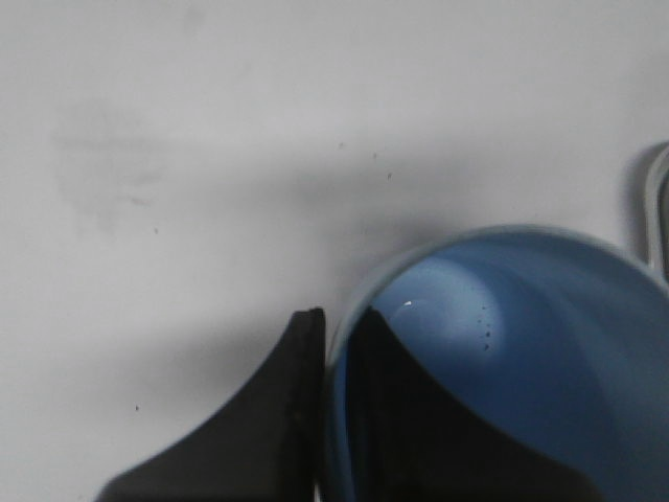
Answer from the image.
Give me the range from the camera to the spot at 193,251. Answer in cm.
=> 19.0 cm
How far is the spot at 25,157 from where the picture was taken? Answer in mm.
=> 184 mm
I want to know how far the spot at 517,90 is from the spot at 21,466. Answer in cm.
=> 23.0 cm
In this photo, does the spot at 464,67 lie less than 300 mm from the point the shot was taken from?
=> yes
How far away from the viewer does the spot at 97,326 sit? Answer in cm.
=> 18.7 cm
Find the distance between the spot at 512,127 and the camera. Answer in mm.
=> 200 mm
